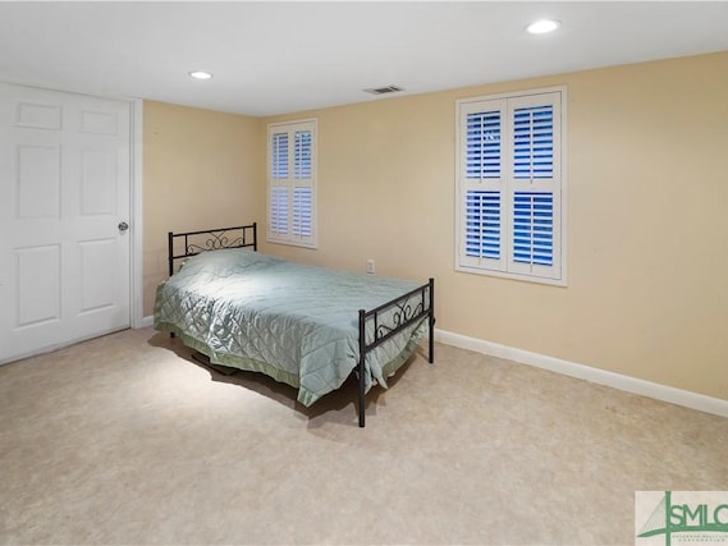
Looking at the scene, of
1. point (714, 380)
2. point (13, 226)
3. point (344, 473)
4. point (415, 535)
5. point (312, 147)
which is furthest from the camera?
point (312, 147)

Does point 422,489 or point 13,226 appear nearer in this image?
point 422,489

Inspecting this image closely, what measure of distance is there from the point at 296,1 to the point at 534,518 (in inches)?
97.8

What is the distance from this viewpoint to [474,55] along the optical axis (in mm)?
2831

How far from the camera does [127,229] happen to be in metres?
4.22

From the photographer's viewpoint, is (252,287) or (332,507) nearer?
(332,507)

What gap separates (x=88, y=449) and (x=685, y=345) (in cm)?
358

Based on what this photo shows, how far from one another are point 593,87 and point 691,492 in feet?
8.12

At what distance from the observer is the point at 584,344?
3344 millimetres

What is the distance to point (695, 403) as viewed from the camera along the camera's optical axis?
9.63 ft

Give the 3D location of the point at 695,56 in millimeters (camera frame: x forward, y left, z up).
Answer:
(2758, -1972, 1287)

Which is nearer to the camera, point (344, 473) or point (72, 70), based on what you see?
point (344, 473)

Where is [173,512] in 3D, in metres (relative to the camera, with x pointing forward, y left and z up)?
(1.96, 0.82, -1.03)

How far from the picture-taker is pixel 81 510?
6.43 feet

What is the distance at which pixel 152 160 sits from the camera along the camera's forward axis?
4.29 metres

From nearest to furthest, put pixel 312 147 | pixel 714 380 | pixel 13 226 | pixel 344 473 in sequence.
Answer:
pixel 344 473 → pixel 714 380 → pixel 13 226 → pixel 312 147

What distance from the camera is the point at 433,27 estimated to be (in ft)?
7.76

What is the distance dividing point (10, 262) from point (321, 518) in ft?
10.5

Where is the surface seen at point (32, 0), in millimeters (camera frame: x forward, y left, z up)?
(2024, 1481, 1218)

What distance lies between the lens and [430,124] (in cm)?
389

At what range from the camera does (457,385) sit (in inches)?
127

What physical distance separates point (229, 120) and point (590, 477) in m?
4.55

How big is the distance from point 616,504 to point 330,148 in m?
3.73
